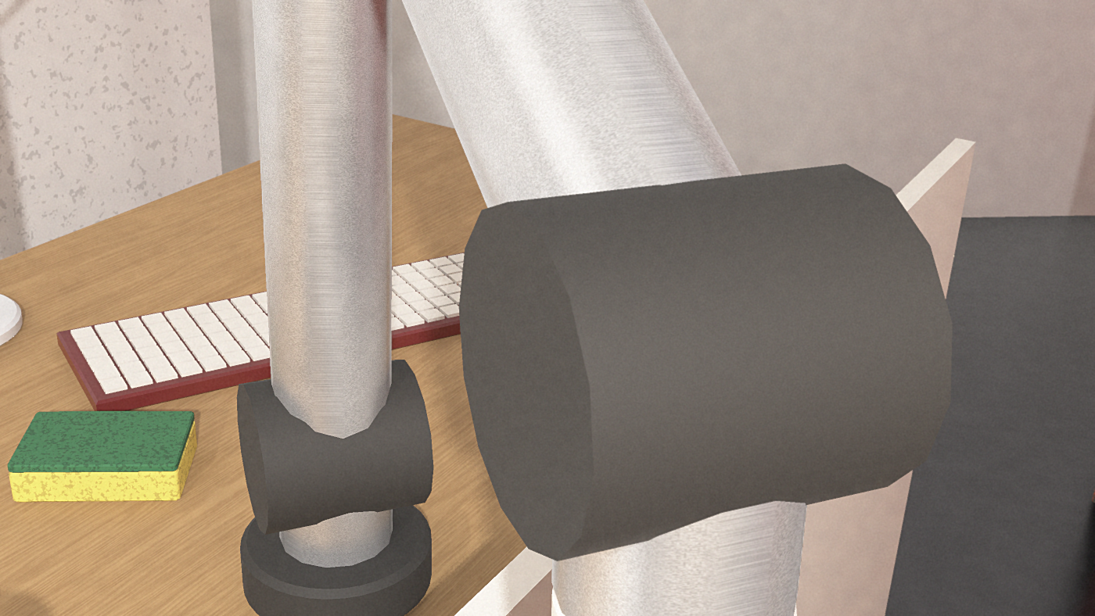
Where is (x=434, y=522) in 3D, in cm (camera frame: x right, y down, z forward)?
(-7.5, 14.2, 84.9)

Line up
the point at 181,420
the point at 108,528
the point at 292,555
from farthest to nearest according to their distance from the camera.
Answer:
1. the point at 181,420
2. the point at 108,528
3. the point at 292,555

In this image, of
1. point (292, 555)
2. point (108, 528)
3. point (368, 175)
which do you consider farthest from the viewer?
point (108, 528)

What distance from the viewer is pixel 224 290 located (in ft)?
3.794

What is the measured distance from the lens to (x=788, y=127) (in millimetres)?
3806

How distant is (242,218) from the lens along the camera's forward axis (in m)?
1.311

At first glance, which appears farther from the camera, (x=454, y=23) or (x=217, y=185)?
(x=217, y=185)

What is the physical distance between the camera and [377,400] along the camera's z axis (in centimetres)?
71.3

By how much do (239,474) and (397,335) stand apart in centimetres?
21.4

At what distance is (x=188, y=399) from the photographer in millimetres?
980

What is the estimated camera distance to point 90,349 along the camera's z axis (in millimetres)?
1012

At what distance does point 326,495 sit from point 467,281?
40.3 centimetres

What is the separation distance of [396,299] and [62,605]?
1.403 feet

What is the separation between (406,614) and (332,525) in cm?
7.3

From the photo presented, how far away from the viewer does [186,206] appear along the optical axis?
1334 millimetres

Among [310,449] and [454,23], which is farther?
[310,449]

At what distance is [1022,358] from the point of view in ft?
10.385

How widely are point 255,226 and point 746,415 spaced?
42.06 inches

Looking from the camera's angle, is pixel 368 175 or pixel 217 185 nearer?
pixel 368 175

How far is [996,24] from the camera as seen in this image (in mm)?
3756

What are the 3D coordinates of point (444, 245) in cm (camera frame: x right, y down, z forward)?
(-10.2, -6.1, 126.8)

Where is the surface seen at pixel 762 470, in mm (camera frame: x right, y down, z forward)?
(50, 38, 296)

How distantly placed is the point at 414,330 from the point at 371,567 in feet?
1.144
